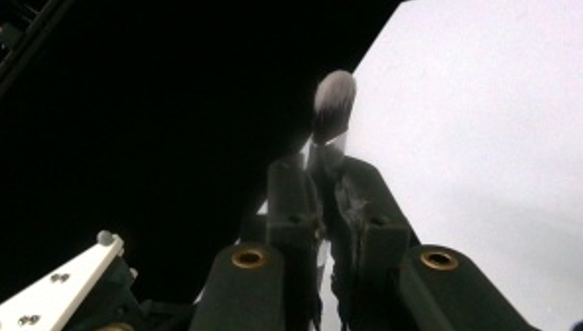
Query: What depth does the camera see the spot at <58, 231> at in cm? Use a full sentence.
Result: The range from the camera to the spot at <58, 231> is 88.1 centimeters.
Query: Depth-wise, which is further back, the spot at <339, 54> or the spot at <302, 245>? Use a full sentence.
Result: Ranking the spot at <339, 54> and the spot at <302, 245> by depth, the farther comes out as the spot at <339, 54>.
Query: Between the spot at <554, 274> and the spot at <64, 8>, which is nearer the lens? Use a full sentence.
Result: Between the spot at <64, 8> and the spot at <554, 274>, the lens is nearest to the spot at <554, 274>.
Query: What's the 3D distance the spot at <554, 274> to the spot at <302, 245> in cm? Use a full sentence.
Result: As the crow flies, the spot at <554, 274> to the spot at <302, 245> is 20.6 centimeters.
Query: Which object, the spot at <390, 121> or the spot at <381, 326>, has more distance to the camera? Use a full sentence.
Result: Comparing the spot at <390, 121> with the spot at <381, 326>, the object at greater depth is the spot at <390, 121>.
